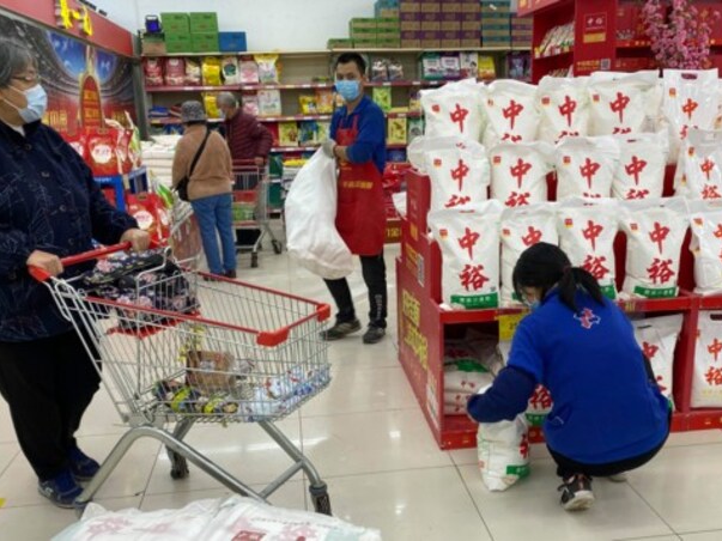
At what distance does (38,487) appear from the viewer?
2.65 metres

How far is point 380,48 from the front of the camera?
891 cm

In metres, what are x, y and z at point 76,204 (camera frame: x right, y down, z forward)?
(-1.01, -0.24, 2.34)

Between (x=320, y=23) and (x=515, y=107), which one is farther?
(x=320, y=23)

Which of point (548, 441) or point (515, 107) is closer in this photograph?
point (548, 441)

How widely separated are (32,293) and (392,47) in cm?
758

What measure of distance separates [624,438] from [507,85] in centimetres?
156

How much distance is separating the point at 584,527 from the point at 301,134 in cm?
787

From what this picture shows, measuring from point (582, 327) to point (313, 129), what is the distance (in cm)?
773

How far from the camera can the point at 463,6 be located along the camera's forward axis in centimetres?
887

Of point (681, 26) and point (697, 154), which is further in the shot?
point (681, 26)

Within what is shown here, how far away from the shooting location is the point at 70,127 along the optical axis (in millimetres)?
6154

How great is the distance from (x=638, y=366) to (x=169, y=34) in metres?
8.20

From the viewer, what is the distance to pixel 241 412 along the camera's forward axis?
1987mm

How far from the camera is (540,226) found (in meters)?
2.60

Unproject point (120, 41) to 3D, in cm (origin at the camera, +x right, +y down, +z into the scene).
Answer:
(-296, -283, 812)

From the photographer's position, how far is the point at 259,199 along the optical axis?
6.98 m

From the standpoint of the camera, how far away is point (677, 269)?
106 inches

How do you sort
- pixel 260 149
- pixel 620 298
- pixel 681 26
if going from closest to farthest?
pixel 620 298, pixel 681 26, pixel 260 149

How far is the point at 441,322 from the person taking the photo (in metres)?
2.64

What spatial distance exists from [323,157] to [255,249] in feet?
9.93

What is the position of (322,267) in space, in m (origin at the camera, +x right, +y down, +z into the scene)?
(-0.23, -0.02, 3.91)

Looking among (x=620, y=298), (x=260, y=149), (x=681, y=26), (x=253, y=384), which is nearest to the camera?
(x=253, y=384)
